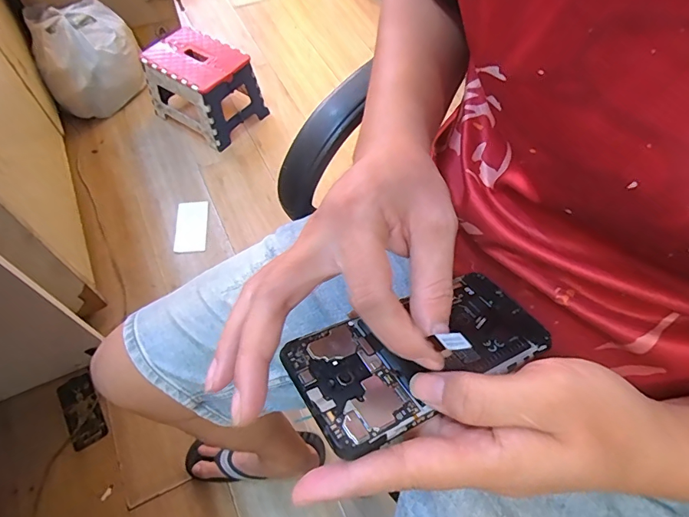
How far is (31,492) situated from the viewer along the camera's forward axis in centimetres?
85.2

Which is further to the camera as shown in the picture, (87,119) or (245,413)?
(87,119)

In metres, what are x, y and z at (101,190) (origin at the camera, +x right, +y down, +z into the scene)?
(-0.699, -0.195, 1.242)

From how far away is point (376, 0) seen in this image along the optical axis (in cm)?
180.1

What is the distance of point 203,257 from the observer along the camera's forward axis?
45.59 inches

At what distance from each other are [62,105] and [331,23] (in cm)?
101.6

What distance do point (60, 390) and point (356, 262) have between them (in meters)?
1.029

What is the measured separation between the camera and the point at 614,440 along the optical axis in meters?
0.193

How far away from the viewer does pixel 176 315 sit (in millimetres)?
454

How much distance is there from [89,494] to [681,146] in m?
1.067

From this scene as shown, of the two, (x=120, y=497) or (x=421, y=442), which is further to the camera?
(x=120, y=497)

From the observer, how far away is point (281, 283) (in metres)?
0.213

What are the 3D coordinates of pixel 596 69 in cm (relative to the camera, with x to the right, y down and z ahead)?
(11.6, -8.7, 19.9)

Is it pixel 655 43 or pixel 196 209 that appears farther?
pixel 196 209

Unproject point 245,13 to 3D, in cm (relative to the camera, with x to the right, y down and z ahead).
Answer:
(-38.1, -94.7, 166.7)

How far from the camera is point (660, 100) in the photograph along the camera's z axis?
18.6 cm

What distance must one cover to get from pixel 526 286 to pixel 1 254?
0.843m

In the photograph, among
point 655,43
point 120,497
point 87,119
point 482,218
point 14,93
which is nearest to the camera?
point 655,43

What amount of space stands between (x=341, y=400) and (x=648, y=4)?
22.1 centimetres

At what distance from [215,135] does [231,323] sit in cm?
118.9

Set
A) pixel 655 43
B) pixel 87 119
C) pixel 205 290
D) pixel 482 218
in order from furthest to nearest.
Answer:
pixel 87 119, pixel 205 290, pixel 482 218, pixel 655 43

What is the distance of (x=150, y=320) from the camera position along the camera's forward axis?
465 millimetres

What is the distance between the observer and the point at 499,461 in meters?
0.192
